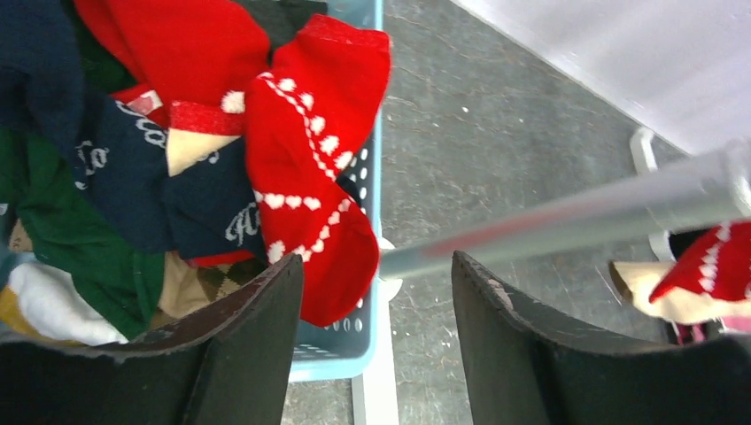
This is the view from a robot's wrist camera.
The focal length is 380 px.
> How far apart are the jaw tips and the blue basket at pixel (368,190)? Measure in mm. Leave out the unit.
116
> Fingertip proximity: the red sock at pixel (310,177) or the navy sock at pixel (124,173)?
red sock
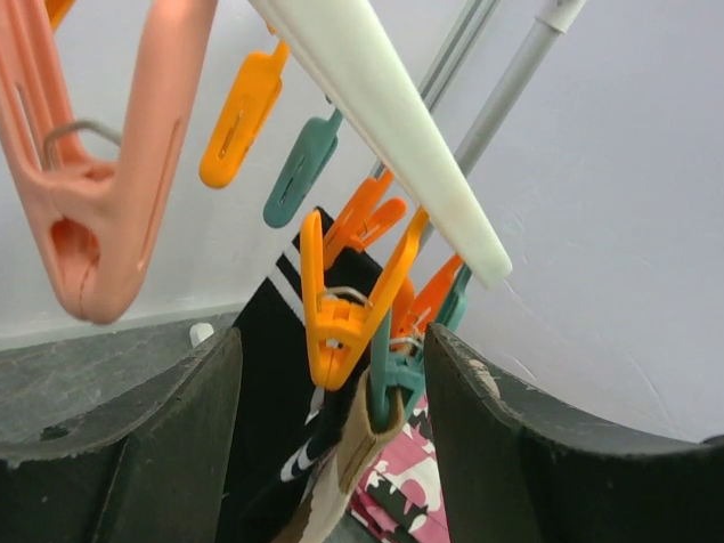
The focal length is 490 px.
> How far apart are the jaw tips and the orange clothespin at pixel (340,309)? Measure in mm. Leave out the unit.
10
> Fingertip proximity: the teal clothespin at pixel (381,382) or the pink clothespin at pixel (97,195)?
teal clothespin
